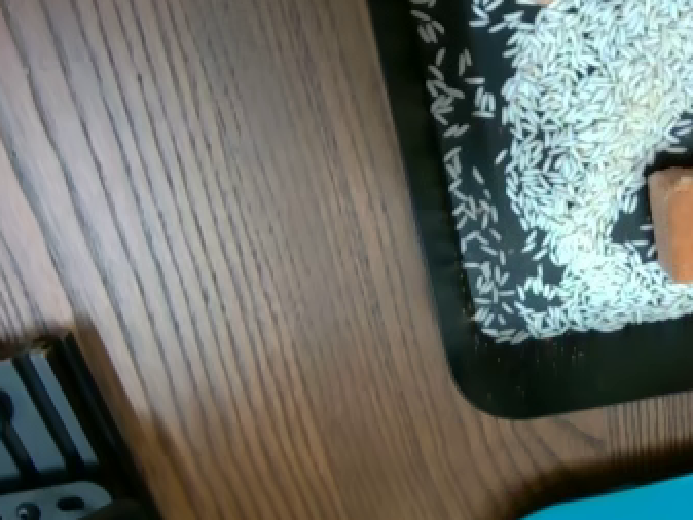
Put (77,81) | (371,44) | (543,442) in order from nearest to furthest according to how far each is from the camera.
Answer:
(371,44) → (77,81) → (543,442)

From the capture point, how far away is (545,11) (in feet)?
0.700

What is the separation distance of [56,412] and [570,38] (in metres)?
0.236

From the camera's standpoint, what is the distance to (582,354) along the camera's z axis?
0.249 meters

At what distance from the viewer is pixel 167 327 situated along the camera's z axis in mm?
278

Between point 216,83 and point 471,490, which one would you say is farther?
point 471,490

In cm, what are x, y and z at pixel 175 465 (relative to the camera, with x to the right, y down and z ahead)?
(-7.2, 8.9, 30.2)

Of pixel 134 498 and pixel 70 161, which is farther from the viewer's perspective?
pixel 134 498

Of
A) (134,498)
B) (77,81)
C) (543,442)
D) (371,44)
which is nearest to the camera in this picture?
(371,44)

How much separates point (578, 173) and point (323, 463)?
0.534 ft

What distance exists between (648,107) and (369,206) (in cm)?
10.4

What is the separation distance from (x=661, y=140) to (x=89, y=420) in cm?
24.3

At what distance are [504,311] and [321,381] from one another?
80mm

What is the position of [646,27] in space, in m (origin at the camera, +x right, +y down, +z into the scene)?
(0.098, -0.077, 0.210)

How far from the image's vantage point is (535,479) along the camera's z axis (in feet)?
0.923

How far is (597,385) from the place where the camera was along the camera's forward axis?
244mm

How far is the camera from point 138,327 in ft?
0.918

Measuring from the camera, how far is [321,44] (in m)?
0.231

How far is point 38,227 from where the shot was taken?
271 mm

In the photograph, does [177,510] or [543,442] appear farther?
[177,510]

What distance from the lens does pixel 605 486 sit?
27.8 centimetres

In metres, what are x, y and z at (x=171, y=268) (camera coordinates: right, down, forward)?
(-0.064, 0.004, 0.268)

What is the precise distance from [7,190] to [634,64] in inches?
8.89
